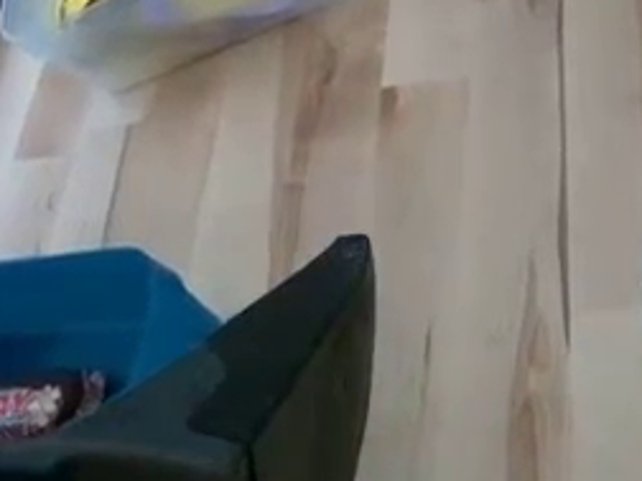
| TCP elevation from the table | 8 inches. |
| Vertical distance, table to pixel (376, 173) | 0 inches. |
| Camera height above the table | 12 inches. |
